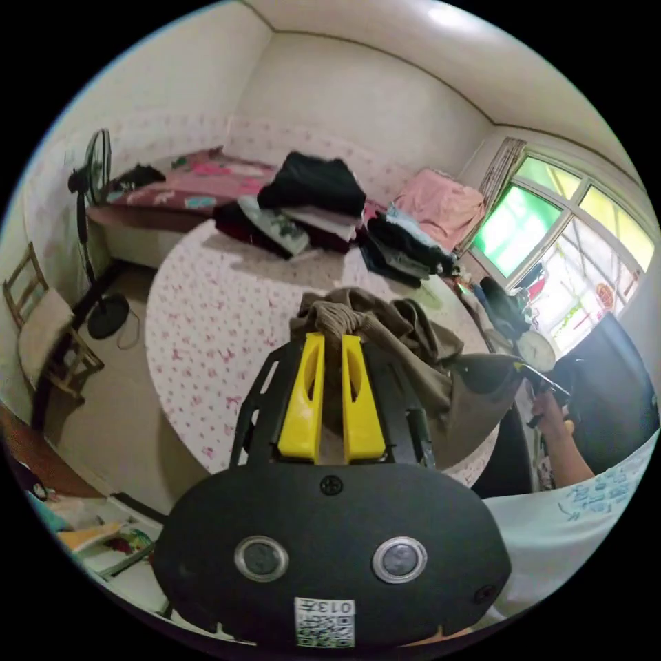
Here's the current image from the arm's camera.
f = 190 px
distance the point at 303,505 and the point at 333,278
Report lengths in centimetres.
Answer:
They're about 59.6 cm apart.
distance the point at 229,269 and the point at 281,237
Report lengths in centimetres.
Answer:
They're about 16.5 cm apart.
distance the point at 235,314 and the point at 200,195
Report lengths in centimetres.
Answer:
They're about 101.5 cm apart.
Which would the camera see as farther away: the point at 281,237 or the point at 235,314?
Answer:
The point at 281,237 is further.
